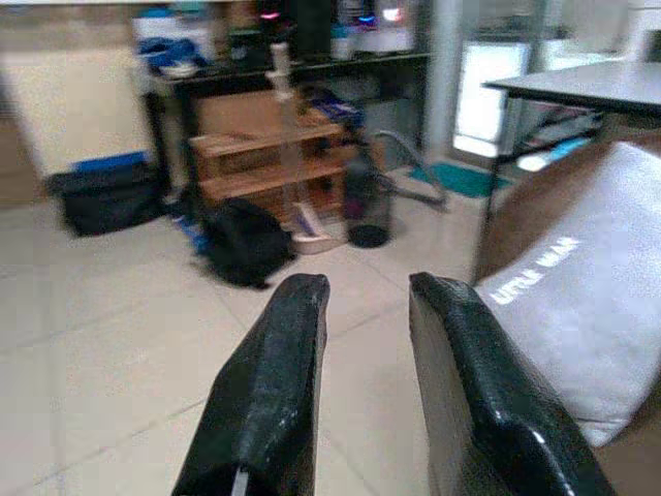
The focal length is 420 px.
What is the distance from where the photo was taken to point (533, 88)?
1.071m

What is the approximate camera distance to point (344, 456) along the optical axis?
95.9cm

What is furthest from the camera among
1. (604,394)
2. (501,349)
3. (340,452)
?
(340,452)

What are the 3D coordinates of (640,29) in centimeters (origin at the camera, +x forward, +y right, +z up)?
(136.3, 97.7, 70.2)

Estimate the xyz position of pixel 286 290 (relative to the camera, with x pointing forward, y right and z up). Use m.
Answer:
(0.090, -0.011, -0.009)

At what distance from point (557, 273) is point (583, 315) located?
0.215 feet

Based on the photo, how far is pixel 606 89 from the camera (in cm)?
101.3

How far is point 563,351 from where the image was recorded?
1.770 ft

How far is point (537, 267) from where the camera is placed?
0.600 m

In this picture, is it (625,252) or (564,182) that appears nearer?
(625,252)

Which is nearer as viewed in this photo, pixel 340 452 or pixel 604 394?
pixel 604 394

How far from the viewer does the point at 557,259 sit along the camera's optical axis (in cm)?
59.5

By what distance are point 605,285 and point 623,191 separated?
0.162 metres

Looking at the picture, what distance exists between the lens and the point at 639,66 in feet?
4.238

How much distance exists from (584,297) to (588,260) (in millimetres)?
55

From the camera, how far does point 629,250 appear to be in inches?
22.40

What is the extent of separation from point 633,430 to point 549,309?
19.0 centimetres

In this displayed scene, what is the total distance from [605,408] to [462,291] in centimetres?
57.2

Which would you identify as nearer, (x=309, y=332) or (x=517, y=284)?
(x=309, y=332)

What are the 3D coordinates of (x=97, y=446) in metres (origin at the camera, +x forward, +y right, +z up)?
(1.002, -0.574, -0.478)

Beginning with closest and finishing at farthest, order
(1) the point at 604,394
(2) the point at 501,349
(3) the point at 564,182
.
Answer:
(2) the point at 501,349 < (1) the point at 604,394 < (3) the point at 564,182

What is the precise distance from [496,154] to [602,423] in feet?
2.908

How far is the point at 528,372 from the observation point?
6.3 cm
